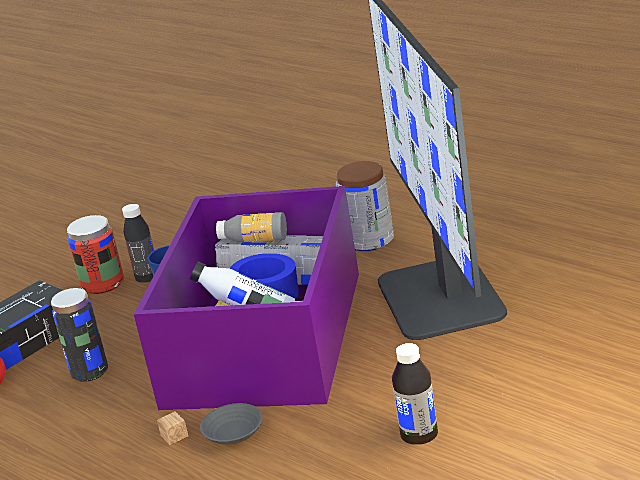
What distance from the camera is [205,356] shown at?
6.013 ft

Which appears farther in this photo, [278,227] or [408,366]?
[278,227]

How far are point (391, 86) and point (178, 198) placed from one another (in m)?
0.68

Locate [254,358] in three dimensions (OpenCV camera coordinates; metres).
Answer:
(-0.095, 0.172, 1.821)

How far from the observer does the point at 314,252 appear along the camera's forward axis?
2.06 metres

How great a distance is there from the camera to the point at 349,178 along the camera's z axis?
7.171 ft

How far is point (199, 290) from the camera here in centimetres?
209.9

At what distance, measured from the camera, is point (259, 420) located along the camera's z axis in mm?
1802

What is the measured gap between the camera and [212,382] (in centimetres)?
185.4

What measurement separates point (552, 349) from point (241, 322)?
18.45 inches

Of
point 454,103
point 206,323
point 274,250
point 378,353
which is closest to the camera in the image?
point 454,103

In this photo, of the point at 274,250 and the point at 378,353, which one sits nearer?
the point at 378,353

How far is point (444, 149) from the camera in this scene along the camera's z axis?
5.750 ft

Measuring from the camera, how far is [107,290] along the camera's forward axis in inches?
88.37

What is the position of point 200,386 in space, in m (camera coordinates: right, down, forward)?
(-0.177, 0.217, 1.860)

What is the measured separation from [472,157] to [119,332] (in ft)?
2.71

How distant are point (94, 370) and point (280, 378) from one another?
1.100ft

